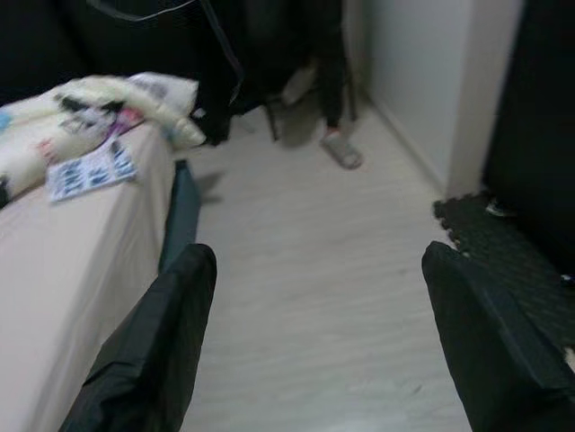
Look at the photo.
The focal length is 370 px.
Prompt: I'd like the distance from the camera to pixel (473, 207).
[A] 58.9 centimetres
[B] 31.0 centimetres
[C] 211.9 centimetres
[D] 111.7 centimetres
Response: D

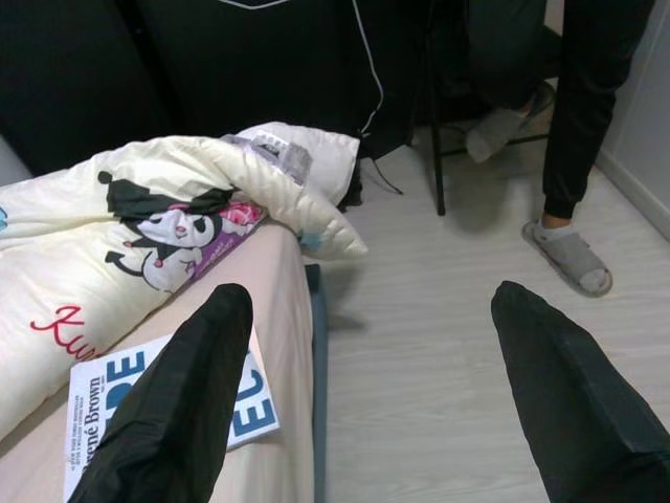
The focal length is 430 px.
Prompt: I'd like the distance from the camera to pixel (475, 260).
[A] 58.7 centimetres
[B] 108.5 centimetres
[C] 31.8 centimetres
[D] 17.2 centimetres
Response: B

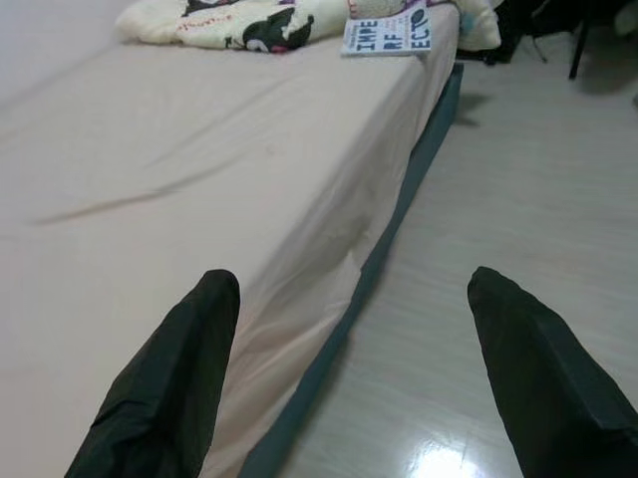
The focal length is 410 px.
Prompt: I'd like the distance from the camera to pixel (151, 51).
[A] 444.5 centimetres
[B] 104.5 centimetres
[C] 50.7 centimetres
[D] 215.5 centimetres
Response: B

